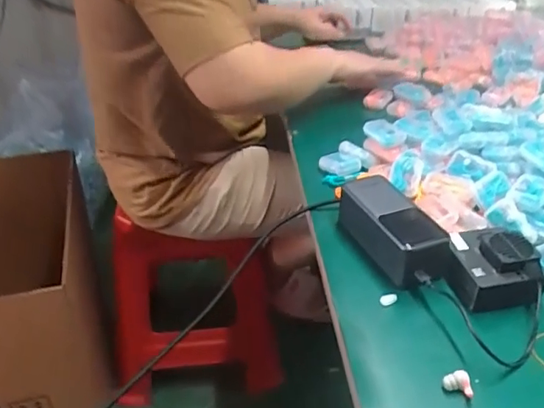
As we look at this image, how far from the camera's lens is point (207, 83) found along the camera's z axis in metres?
0.69

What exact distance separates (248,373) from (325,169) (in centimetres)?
67.6

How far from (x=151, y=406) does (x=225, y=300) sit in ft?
1.08

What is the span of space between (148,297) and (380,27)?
100.7 cm

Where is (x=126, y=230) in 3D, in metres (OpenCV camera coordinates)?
(-0.303, 0.054, 1.096)

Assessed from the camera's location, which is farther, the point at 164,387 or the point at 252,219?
the point at 164,387

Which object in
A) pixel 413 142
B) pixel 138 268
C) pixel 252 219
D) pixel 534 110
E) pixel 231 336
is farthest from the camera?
pixel 138 268

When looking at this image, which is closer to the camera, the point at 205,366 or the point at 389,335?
the point at 389,335

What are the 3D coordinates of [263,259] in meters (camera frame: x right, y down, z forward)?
(-0.017, 0.117, 1.096)

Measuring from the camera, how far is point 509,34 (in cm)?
91.2

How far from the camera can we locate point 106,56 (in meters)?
0.82

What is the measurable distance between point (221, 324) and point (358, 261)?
71.7 centimetres

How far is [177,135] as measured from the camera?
0.86 metres

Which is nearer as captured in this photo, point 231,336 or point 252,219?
point 252,219

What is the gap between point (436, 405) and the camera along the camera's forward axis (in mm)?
384

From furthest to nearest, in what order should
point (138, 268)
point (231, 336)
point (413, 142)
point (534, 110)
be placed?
1. point (138, 268)
2. point (231, 336)
3. point (534, 110)
4. point (413, 142)

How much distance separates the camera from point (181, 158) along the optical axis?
0.91m

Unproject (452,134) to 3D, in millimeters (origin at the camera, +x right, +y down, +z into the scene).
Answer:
(214, -83, 611)

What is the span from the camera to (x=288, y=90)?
2.385 ft

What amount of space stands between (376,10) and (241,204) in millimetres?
497

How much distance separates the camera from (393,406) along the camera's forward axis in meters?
0.38

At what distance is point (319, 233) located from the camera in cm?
57.4

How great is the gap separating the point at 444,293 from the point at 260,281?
722 millimetres
